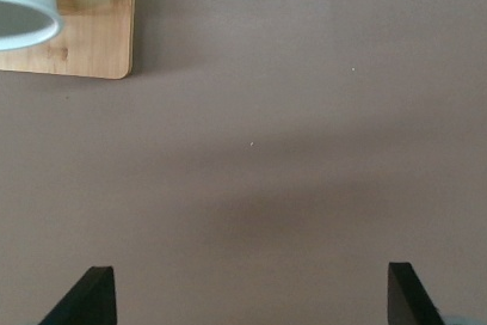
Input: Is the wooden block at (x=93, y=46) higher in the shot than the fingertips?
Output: yes
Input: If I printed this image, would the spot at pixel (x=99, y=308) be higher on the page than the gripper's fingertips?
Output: no
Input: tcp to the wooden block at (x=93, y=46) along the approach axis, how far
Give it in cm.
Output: 37 cm
